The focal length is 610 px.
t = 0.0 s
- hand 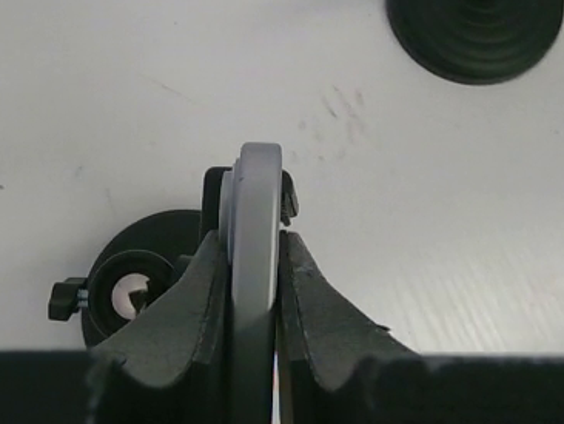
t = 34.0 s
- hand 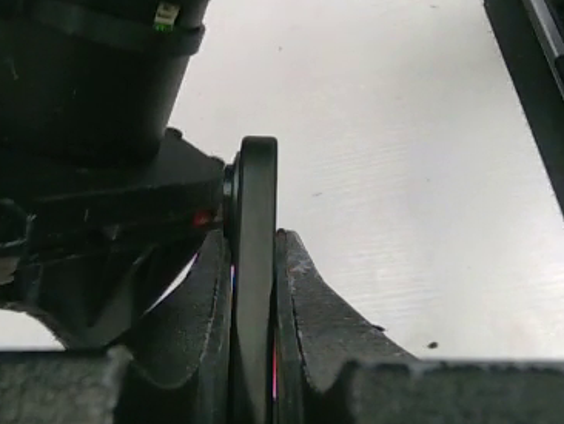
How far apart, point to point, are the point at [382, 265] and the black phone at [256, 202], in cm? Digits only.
32.9
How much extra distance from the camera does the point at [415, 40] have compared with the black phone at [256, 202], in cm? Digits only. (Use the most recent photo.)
40.1
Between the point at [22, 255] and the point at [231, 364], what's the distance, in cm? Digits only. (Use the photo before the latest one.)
29.0
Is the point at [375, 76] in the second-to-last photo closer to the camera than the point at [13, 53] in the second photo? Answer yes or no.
No
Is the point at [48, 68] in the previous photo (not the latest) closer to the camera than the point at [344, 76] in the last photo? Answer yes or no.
Yes
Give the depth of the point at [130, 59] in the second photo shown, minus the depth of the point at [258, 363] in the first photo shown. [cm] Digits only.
3.1
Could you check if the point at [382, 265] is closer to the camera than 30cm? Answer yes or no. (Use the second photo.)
No
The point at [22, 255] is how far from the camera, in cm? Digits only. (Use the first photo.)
35.6
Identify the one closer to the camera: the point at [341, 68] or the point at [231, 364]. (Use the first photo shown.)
point at [231, 364]
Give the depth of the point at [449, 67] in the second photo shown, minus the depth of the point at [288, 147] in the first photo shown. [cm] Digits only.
12.9
